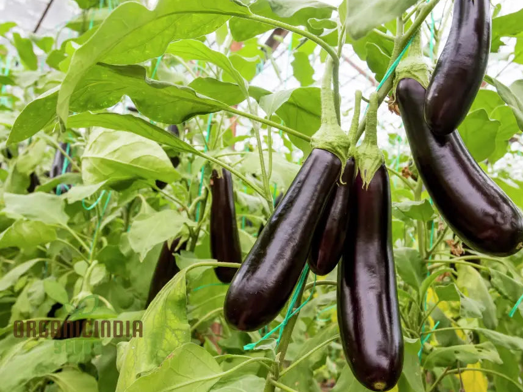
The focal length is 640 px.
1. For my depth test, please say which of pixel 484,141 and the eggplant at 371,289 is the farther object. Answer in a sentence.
When pixel 484,141 and the eggplant at 371,289 are compared by camera distance, the farther is pixel 484,141.
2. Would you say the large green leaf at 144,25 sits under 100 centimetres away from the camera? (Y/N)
Y
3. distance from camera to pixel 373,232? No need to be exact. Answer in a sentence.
Pixel 373,232 appears at a camera distance of 50 centimetres.
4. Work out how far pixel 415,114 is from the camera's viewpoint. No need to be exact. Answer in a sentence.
Measured from the camera, pixel 415,114 is 50 centimetres away.
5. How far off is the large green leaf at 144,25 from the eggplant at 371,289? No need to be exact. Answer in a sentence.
The real-world distance between the eggplant at 371,289 and the large green leaf at 144,25 is approximately 27 centimetres.
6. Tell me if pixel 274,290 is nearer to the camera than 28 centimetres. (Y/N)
N
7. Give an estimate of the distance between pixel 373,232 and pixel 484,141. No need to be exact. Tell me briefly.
Straight-line distance, pixel 373,232 to pixel 484,141: 25 centimetres.
